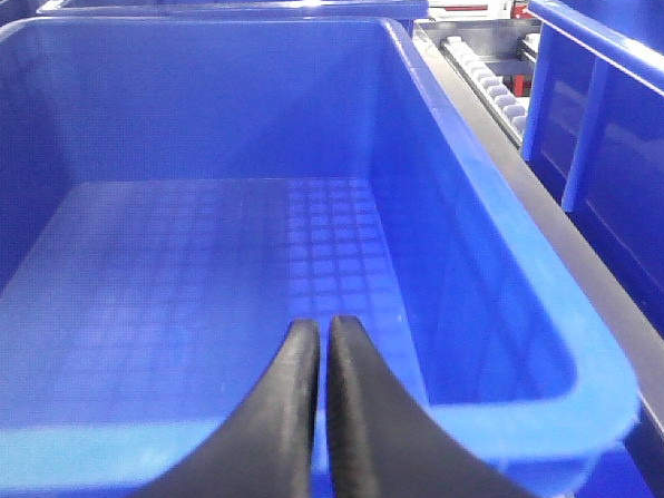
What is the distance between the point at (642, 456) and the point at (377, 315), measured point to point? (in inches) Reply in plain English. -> The distance of the point at (642, 456) from the point at (377, 315) is about 6.9 inches.
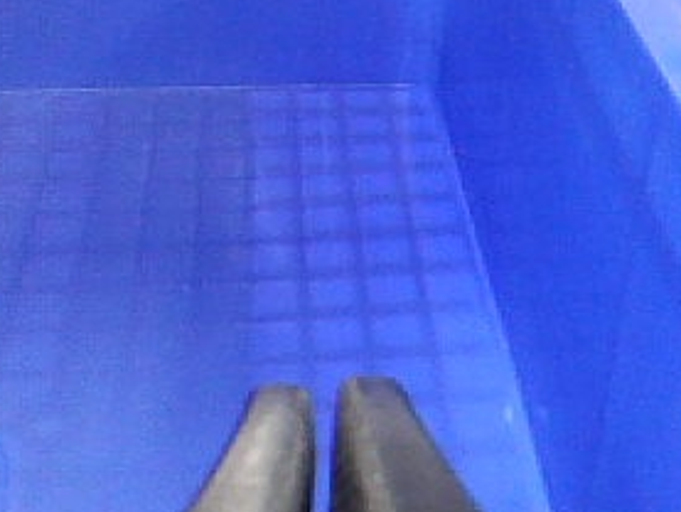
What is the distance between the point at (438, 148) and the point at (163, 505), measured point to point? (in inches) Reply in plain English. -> The distance of the point at (438, 148) from the point at (163, 505) is about 8.1 inches.
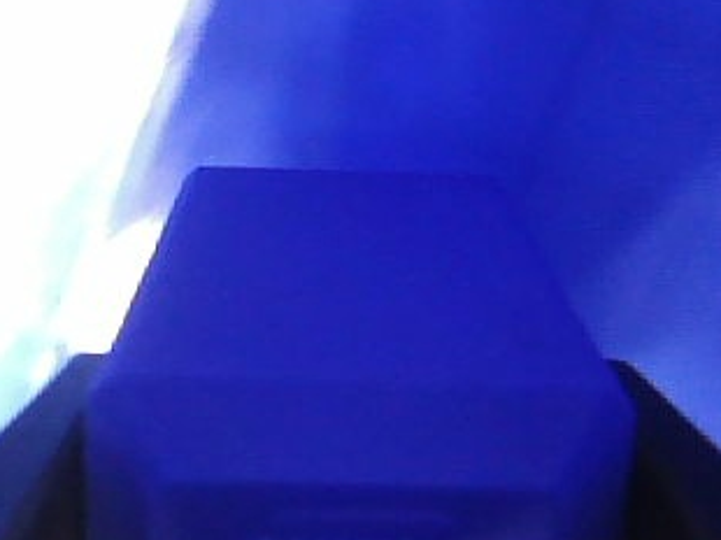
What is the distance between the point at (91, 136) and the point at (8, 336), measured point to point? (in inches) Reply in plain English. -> The distance of the point at (91, 136) from the point at (8, 336) is about 1.6 inches.
